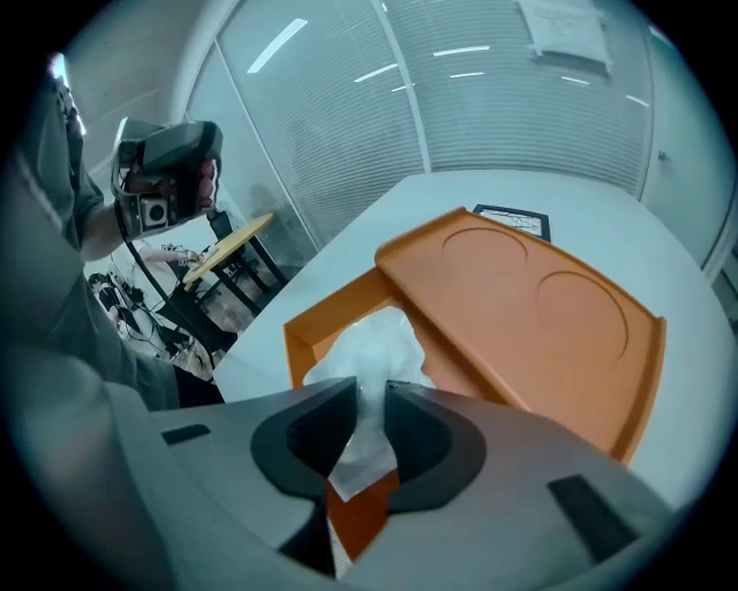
Please give distance of point (x=255, y=338) from point (x=318, y=182). Report lengths in inches. Leave out the unit. 45.0
Is point (x=398, y=229) in front of point (x=231, y=356), as seen from the camera? Yes or no? No
Give me the range from the camera to point (x=318, y=182). Report lengths in inches. Leave out the unit. 41.1
Could you estimate how far point (x=255, y=338) is from the camera, in inches? Leave out the unit. 10.6
Give me the range from the camera to point (x=265, y=164). Report lengths in inches. Leave out the unit. 42.5
What depth would a depth sensor at the camera report for point (x=298, y=157), in inches? Leave out the unit. 37.0
Distance, point (x=231, y=356) to point (x=265, y=164), in inches? Leave out the unit. 59.5
What distance is point (x=230, y=326) from the camera at, in inches? Leave out the unit. 69.4
